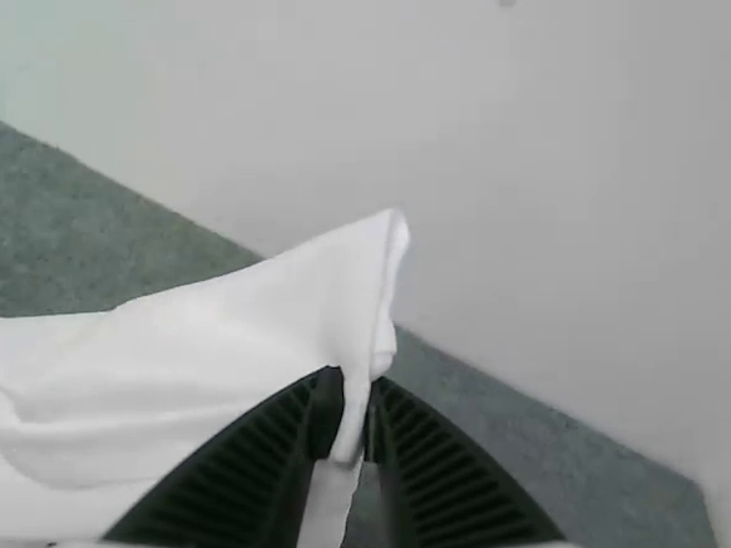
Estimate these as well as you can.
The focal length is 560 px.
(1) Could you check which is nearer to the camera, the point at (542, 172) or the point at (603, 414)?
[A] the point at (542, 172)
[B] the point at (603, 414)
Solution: [A]
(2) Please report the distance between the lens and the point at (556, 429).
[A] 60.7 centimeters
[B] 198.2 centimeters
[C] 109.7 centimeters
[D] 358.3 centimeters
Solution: [A]
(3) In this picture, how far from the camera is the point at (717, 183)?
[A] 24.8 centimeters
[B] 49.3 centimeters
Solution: [B]
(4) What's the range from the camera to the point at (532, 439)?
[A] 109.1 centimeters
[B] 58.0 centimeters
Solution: [B]
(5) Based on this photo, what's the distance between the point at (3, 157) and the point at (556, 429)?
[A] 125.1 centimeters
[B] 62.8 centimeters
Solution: [B]
